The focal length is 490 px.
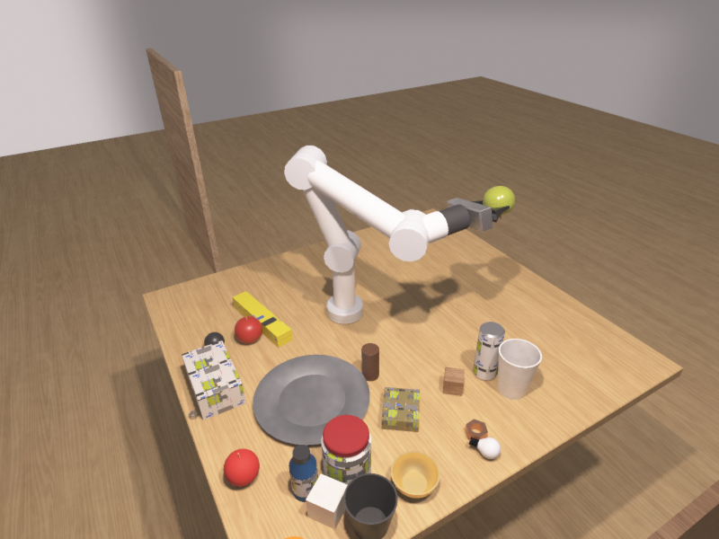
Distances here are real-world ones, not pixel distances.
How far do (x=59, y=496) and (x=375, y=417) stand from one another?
1287mm

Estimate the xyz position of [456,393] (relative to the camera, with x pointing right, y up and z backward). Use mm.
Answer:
(210, -269, -1071)

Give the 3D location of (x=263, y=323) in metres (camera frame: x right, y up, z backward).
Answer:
(-0.239, -0.136, -1.228)

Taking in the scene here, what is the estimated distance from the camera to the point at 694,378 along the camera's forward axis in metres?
2.05

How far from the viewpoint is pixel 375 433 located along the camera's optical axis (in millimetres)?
996

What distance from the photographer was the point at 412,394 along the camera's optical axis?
3.410ft

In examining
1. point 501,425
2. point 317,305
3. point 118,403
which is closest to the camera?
point 501,425

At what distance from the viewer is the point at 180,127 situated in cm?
236.0

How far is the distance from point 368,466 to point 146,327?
1815 millimetres

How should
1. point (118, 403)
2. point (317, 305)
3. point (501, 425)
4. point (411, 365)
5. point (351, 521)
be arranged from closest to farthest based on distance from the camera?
1. point (351, 521)
2. point (501, 425)
3. point (411, 365)
4. point (317, 305)
5. point (118, 403)

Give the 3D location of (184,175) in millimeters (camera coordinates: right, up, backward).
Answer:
(-948, 509, -2669)

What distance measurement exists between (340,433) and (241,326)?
441 millimetres

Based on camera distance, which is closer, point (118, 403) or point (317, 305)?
point (317, 305)

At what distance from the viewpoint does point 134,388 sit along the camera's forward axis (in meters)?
2.04

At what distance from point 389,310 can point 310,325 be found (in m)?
0.22

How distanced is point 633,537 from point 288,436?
1.22m

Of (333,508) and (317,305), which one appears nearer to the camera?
(333,508)

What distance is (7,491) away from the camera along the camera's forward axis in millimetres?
1663

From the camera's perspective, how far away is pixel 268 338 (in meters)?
1.23

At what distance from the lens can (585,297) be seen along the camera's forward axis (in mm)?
2511

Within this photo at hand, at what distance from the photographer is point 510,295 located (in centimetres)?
137.3

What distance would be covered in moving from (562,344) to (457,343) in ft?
0.84

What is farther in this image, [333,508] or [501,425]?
[501,425]
